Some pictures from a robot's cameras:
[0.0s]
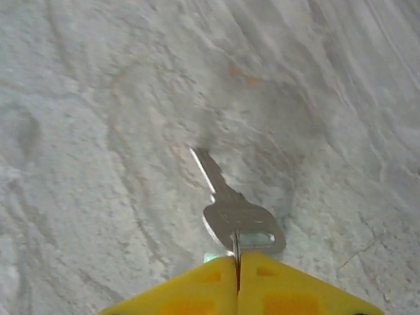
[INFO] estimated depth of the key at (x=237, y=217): 11.8 cm.
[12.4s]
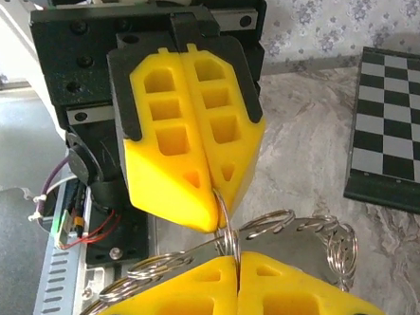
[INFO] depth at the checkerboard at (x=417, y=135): 51.3 cm.
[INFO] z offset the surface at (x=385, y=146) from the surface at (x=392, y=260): 7.4 cm.
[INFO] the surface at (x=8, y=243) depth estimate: 46.6 cm.
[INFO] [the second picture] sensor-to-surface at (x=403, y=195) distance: 45.4 cm.
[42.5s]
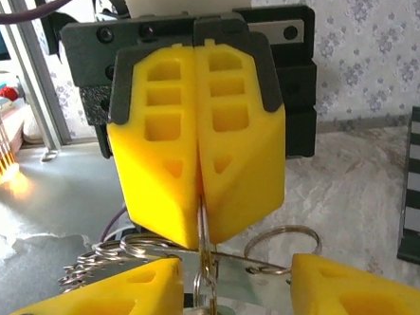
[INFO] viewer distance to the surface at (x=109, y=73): 15.0 cm.
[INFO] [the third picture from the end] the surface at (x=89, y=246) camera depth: 17.2 cm.
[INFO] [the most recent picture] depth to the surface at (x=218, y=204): 9.0 cm.
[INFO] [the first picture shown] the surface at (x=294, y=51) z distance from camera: 12.6 cm.
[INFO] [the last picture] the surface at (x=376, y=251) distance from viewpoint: 48.4 cm.
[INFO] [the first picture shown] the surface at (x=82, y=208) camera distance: 16.9 cm.
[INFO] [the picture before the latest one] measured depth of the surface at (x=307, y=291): 7.3 cm.
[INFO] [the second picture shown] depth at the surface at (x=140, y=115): 12.6 cm.
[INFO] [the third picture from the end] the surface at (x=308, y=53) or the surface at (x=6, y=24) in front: The surface at (x=308, y=53).
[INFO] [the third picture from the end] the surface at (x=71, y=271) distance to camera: 17.8 cm.
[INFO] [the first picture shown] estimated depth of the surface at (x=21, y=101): 17.1 cm.
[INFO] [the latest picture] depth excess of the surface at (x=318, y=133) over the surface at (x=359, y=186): 20.5 cm.
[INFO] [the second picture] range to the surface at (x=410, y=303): 38.8 cm.
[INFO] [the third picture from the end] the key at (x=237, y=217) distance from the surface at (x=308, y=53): 6.1 cm.
